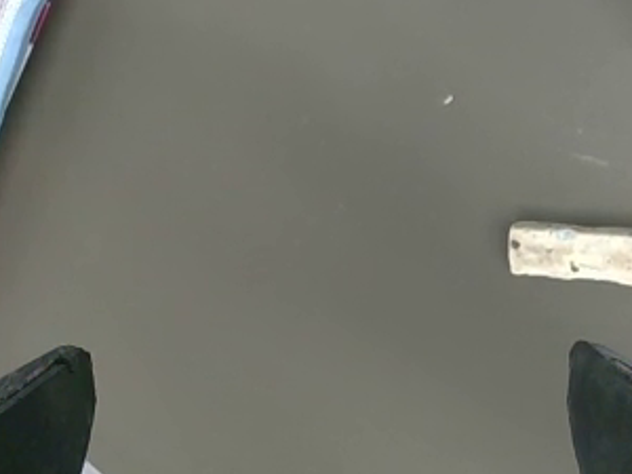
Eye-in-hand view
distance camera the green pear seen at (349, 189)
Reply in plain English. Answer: I'd need a view that shows the green pear, and this one doesn't.
